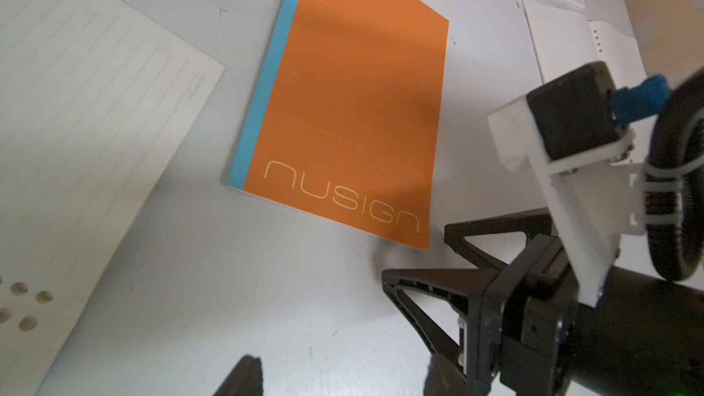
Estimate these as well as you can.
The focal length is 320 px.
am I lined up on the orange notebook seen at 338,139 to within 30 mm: Yes
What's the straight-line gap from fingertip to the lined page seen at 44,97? 187 mm, roughly.
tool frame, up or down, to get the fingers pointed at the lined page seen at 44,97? Move the gripper up.
